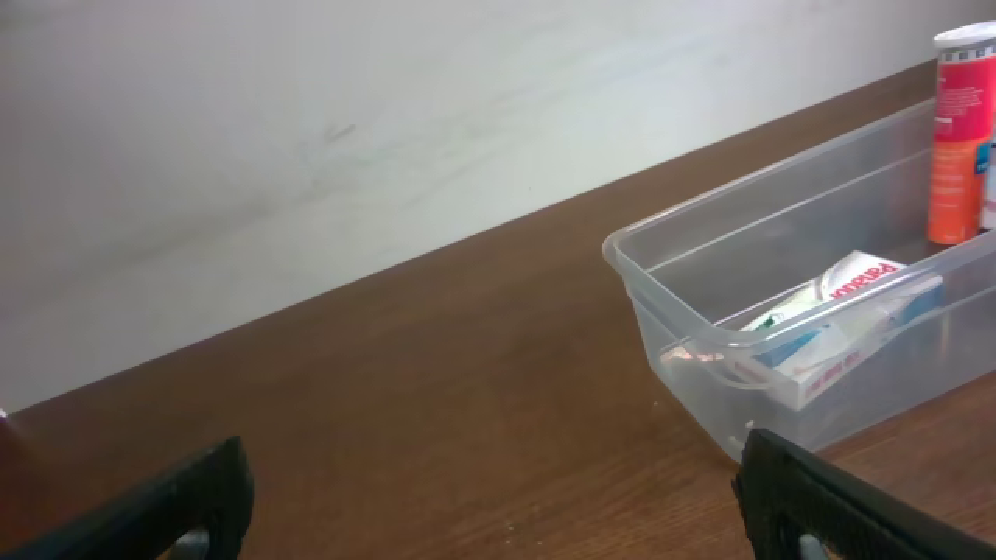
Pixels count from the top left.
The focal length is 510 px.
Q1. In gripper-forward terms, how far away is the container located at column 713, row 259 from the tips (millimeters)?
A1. About 237 millimeters.

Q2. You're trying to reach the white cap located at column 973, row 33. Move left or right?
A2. Right.

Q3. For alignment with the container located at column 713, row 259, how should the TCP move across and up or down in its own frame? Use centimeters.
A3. Right by 14.3 centimeters, down by 6.2 centimeters.

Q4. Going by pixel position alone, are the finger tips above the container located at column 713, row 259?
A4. No.

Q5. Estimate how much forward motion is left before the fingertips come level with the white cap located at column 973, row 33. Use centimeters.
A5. About 26.2 centimeters.

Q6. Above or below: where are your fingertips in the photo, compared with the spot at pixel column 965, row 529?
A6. Above.

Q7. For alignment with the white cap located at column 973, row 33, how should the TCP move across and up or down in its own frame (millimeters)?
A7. Right by 281 millimeters, up by 73 millimeters.

